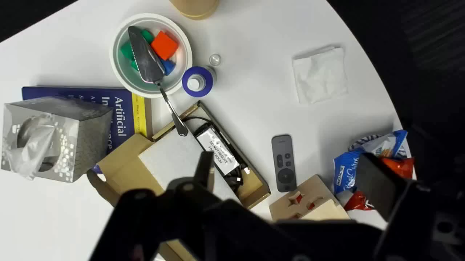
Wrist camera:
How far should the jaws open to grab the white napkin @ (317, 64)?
107 millimeters

